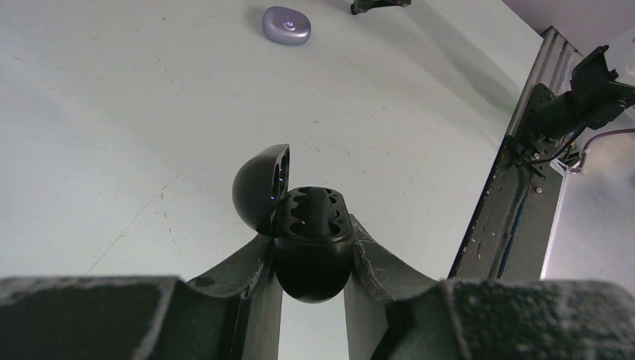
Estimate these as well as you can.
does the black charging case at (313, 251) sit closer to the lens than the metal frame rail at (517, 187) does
Yep
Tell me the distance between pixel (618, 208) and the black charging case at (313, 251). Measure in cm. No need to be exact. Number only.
71
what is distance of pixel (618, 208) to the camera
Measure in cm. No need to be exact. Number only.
56
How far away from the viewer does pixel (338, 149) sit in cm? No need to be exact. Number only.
40
